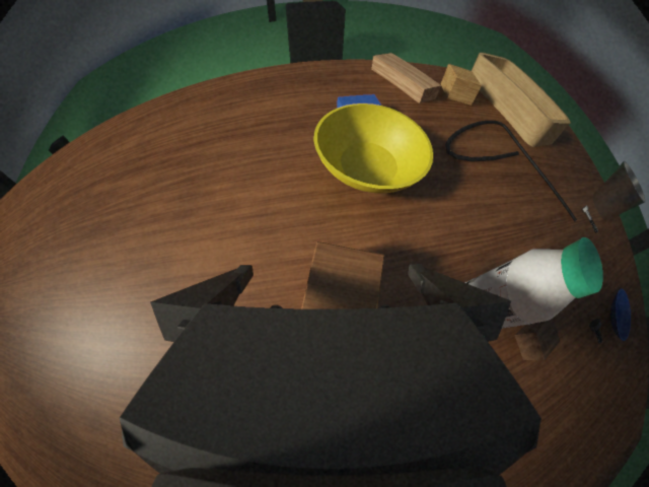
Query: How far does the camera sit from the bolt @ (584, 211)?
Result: Roughly 23.3 cm
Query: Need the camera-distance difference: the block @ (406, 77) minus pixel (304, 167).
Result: Roughly 3.8 cm
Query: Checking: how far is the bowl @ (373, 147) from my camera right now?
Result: Roughly 25.2 cm
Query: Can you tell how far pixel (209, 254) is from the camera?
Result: Roughly 20.9 cm
